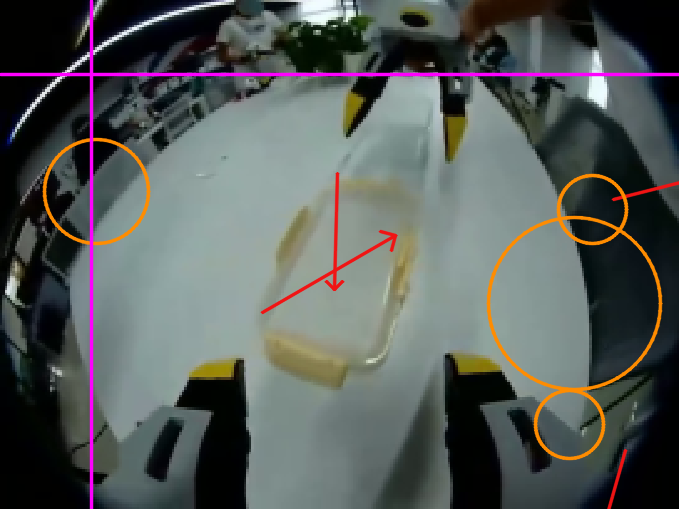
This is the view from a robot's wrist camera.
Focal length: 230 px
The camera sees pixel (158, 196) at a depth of 35.2 centimetres.
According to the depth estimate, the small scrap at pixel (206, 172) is 35.3 centimetres from the camera.
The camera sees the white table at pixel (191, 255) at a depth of 23.1 centimetres.
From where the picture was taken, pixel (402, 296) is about 17.1 centimetres away.
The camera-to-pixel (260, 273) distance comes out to 20.2 centimetres.
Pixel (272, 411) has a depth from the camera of 13.1 centimetres.
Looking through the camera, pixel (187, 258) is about 22.9 centimetres away.
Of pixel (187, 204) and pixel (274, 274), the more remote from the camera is pixel (187, 204).
